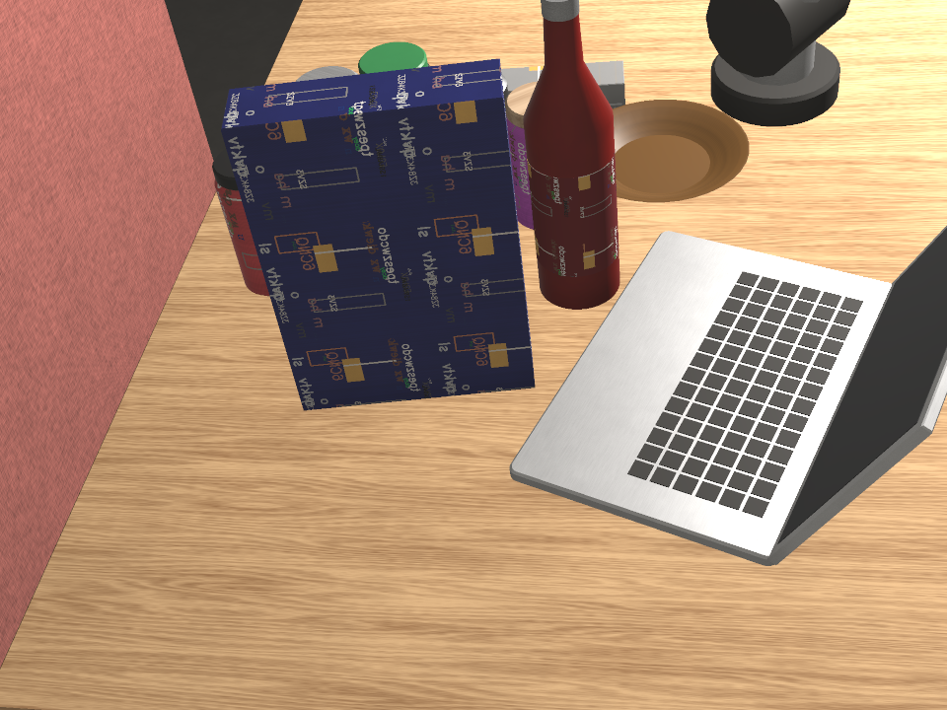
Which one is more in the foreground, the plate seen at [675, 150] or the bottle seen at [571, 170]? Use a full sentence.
Looking at the plate seen at [675, 150] and the bottle seen at [571, 170], the camera sits closer to the bottle.
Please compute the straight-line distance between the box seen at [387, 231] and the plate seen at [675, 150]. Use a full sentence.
Measured in 3D, the distance from the box seen at [387, 231] to the plate seen at [675, 150] is 45.7 centimeters.
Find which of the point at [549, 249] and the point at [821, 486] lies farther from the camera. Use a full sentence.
Checking the point at [549, 249] against the point at [821, 486], the farther from the camera turns out to be the point at [549, 249].
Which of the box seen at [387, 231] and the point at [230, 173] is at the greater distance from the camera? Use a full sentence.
For the box seen at [387, 231] versus the point at [230, 173], the deeper object is the point at [230, 173].
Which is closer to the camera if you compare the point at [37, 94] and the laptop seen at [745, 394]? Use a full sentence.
In the depth comparison of the point at [37, 94] and the laptop seen at [745, 394], the closer one is the laptop seen at [745, 394].
